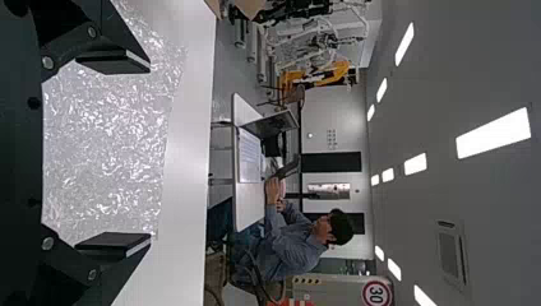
> Depth reading at pixel 484,86? Use a full sentence.
From where the picture was taken, pixel 484,86 is about 2.80 metres away.
> Distance of pixel 337,168 from the lens? Use a full sentence.
The estimated depth of pixel 337,168 from the camera is 7.35 metres.
> Pixel 308,119 or pixel 458,69: which one is nearer the camera? Use a full sentence.
In this photo, of pixel 308,119 and pixel 458,69, the one closer to the camera is pixel 458,69.
